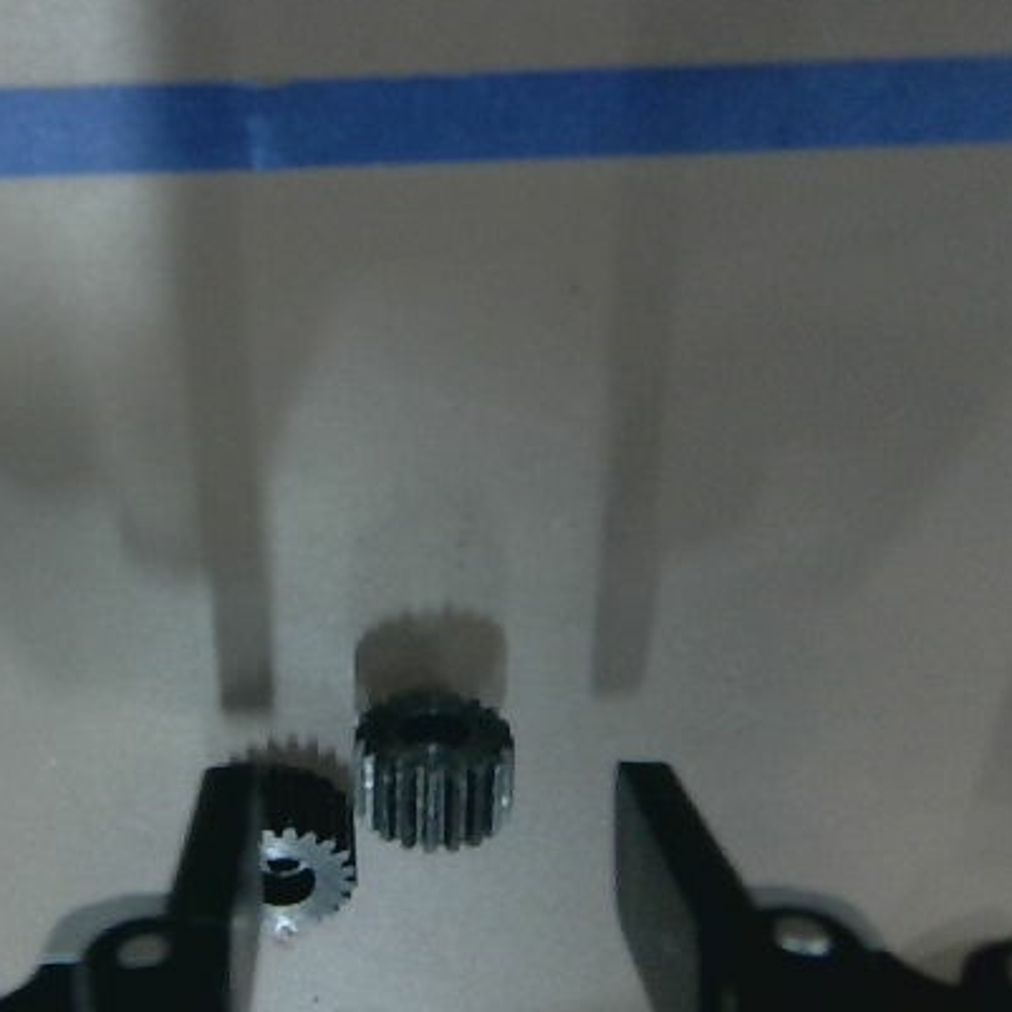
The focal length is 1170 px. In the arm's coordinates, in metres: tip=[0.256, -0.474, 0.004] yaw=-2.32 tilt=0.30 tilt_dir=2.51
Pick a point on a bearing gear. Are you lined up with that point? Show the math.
Bearing gear: at (435, 773)
Spot straight below the gripper: (435, 830)
Gap right in the picture ≈ 0.000 m
Gap up in the picture ≈ 0.012 m
Picture right, in the arm's axes = (cos(yaw), sin(yaw)) = (cos(-2.32), sin(-2.32)) = (-0.681, -0.732)
Picture up, in the arm's axes = (-sin(yaw), cos(yaw)) = (0.732, -0.681)
Move = gap right × picture right + gap up × picture up = 0.000 × (-0.681, -0.732) + 0.012 × (0.732, -0.681) = (0.009, -0.008) m
Goal = tip + move = (0.256, -0.474) + (0.009, -0.008) = (0.265, -0.482) m
Distance to move = √(0.009² + (-0.008)²) = 0.012 m
Lined up (within 0.02 m)? 0.012 < 0.02, so yes
